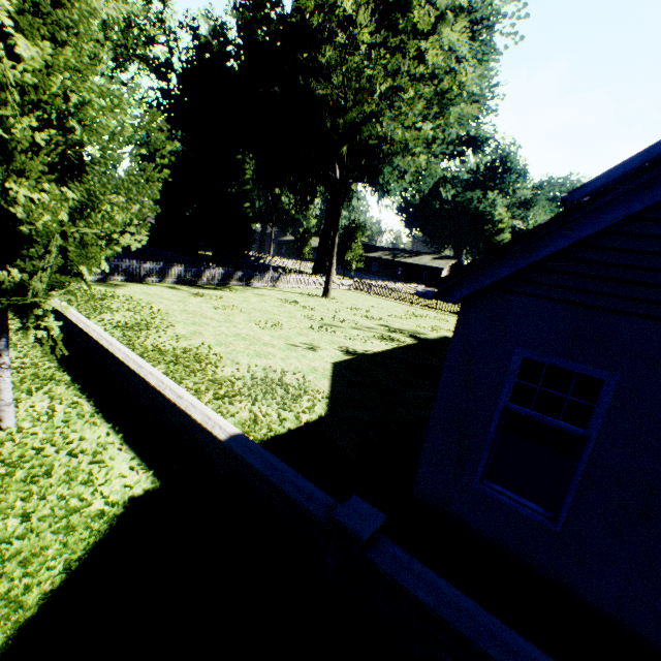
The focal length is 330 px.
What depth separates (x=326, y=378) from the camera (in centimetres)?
990

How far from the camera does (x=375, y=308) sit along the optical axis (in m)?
26.6

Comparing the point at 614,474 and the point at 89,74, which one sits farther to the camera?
the point at 89,74

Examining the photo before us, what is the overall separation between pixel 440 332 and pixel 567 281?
17.7m

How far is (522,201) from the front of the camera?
65375 millimetres

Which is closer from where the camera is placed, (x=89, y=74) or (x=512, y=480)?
(x=89, y=74)

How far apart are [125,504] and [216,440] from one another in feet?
4.27

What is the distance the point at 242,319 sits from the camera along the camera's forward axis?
50.1 feet

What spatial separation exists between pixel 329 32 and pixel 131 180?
30.0 meters

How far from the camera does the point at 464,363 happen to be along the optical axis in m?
4.61

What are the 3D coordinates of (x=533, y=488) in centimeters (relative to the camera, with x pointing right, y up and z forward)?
(382, -297, 623)

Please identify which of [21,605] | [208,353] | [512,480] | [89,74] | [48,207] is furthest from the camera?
[208,353]

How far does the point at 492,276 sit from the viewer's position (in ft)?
12.9

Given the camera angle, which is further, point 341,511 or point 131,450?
point 131,450

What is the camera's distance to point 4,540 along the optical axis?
11.7ft

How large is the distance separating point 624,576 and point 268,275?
26367 mm

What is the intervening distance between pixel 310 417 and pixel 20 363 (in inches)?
266

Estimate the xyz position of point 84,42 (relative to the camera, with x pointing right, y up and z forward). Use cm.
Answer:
(-335, 391, 449)

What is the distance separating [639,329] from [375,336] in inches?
521

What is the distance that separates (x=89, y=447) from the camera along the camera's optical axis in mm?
5258

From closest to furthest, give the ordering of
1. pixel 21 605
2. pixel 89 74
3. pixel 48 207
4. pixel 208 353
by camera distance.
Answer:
pixel 21 605 → pixel 48 207 → pixel 89 74 → pixel 208 353

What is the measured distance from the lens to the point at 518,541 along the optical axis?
14.2ft

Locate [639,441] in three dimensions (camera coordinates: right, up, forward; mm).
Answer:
(3305, -1186, 3531)
